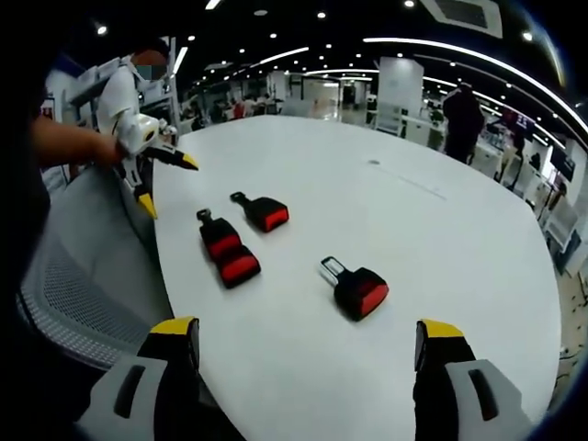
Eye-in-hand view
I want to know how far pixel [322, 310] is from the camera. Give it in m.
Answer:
0.213
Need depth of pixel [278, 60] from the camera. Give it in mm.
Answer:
4035
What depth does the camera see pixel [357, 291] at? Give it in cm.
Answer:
19.9
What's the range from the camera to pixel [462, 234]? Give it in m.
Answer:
0.310
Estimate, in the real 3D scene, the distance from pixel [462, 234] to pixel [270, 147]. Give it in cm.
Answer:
71.7
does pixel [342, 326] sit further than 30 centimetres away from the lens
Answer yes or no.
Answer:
no
